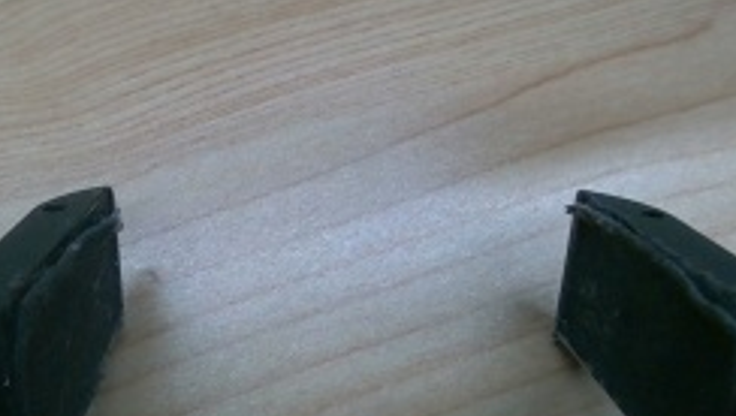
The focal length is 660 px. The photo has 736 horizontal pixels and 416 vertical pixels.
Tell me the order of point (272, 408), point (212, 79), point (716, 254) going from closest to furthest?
point (716, 254) < point (272, 408) < point (212, 79)

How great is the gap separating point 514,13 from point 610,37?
0.064 ft

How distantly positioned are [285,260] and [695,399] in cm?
6.0

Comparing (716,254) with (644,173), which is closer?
(716,254)

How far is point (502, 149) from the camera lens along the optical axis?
0.123m

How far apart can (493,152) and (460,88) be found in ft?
0.048

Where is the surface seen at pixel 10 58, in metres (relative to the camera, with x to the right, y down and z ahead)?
(-0.070, -0.029, 0.119)

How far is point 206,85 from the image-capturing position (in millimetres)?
122

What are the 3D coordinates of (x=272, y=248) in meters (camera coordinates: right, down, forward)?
(-0.016, 0.007, 0.109)

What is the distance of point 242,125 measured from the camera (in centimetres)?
11.9

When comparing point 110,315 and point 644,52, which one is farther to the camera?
point 644,52

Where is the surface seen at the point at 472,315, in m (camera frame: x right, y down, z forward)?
(0.016, 0.017, 0.108)

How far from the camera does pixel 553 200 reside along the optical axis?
0.392 feet

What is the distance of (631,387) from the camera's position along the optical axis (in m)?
0.082

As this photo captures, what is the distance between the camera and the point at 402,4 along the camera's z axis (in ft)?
0.447

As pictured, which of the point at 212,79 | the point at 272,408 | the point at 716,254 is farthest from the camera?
the point at 212,79

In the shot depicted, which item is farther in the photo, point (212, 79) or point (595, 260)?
point (212, 79)

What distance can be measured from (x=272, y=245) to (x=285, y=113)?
0.027 meters

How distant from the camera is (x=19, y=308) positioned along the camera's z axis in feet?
0.198

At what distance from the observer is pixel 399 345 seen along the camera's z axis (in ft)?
0.342

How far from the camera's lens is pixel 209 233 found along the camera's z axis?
108mm

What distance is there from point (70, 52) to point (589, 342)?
0.104 m

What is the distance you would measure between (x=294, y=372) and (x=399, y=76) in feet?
0.198
